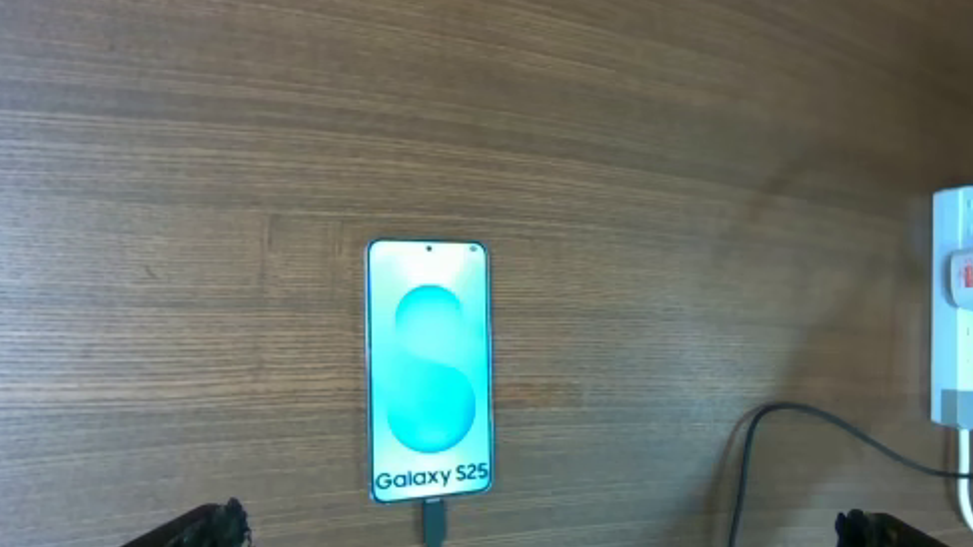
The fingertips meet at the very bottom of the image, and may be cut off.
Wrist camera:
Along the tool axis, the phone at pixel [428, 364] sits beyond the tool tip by 9.7 inches.
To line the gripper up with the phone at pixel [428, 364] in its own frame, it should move 2.8 inches to the left and 4.5 inches down.
